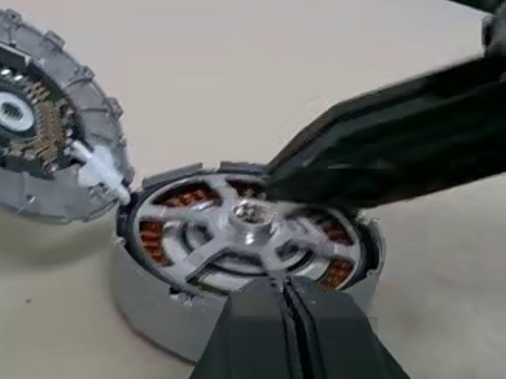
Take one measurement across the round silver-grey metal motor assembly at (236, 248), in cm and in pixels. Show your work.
Real size ≈ 8.1 cm
Opposite edges: (113, 288), (344, 215)
Size in pixels = √((344 − 113)² + (288 − 215)²) = 242 px
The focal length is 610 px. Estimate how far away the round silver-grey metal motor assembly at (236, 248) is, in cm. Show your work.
Depth = focal length × real size ÷ size in pixels = 610 × 8.1 ÷ 242 = 20.4 cm
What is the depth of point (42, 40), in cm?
21.8
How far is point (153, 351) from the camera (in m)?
0.187
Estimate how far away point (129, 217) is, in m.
0.201
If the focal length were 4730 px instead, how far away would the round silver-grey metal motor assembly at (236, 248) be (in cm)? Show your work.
Depth = focal length × real size ÷ size in pixels = 4730 × 8.1 ÷ 242 = 158.3 cm
